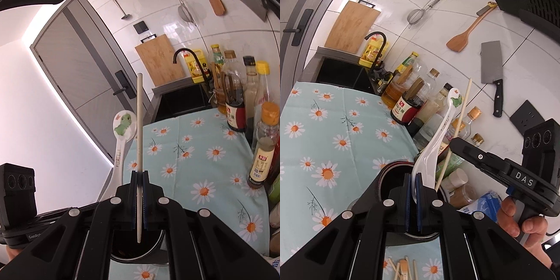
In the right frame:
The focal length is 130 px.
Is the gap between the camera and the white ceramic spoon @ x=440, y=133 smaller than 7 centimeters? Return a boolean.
False
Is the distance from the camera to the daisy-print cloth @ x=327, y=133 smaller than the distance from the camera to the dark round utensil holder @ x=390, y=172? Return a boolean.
False
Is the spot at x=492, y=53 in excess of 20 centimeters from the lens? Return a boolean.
True
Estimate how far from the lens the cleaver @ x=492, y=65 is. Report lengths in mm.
Roughly 352 millimeters.
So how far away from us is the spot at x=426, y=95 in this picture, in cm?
Roughly 48.3 centimeters.
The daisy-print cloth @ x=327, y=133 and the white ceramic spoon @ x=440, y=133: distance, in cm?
Roughly 31.0 centimeters.
